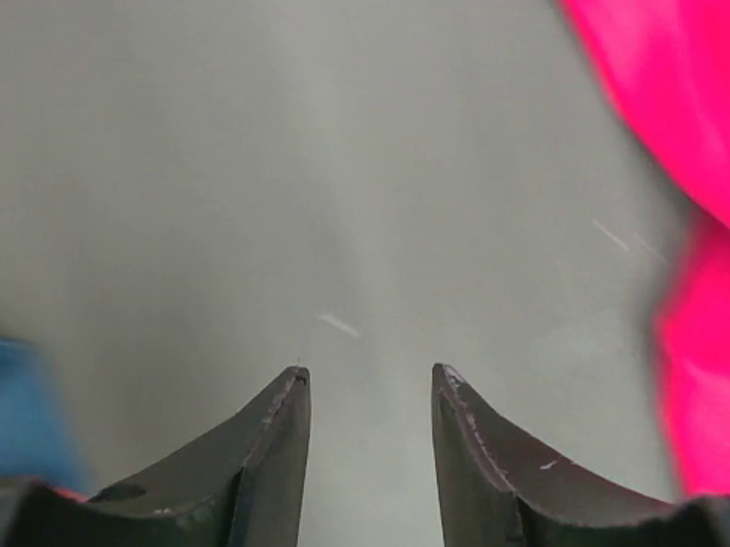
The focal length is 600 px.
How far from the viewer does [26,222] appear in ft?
0.805

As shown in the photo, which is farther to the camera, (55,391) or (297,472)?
(55,391)

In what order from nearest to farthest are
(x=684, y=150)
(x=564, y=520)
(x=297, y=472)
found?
(x=564, y=520) → (x=297, y=472) → (x=684, y=150)

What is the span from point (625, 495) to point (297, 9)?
0.244 metres

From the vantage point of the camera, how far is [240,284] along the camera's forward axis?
25.3 centimetres

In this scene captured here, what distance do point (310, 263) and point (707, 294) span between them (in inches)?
6.87

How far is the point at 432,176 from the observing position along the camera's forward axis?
0.867ft

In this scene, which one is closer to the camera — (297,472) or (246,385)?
(297,472)

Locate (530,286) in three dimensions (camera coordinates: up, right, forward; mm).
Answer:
(-6, 74, 267)

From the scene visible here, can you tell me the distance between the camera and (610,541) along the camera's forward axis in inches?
1.69

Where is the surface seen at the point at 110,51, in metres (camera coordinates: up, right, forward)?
(0.093, -0.106, 0.252)

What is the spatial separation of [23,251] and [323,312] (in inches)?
4.96

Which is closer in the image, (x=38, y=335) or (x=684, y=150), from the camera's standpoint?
(x=38, y=335)

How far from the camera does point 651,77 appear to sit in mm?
264

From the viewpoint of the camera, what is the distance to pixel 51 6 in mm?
250

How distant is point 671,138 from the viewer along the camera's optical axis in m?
0.266

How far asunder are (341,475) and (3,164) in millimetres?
192

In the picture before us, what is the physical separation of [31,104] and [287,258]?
0.123m

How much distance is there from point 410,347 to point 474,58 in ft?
0.429

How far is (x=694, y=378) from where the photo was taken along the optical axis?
0.260 m

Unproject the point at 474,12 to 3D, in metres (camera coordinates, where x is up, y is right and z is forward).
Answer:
(0.115, 0.048, 0.269)

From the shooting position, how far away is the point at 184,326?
0.821ft

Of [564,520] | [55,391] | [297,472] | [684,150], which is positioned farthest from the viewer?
[684,150]
